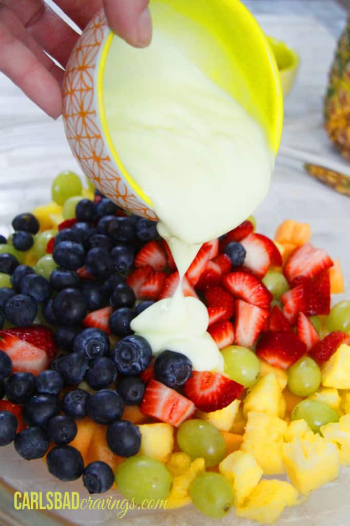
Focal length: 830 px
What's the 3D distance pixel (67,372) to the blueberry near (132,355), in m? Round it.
About 0.03 m, straight-line.

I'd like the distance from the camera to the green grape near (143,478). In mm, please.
Looks like 312 mm.

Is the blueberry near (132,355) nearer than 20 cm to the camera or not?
nope

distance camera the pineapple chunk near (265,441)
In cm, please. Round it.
It's 33 cm away.

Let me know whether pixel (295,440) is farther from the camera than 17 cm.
yep

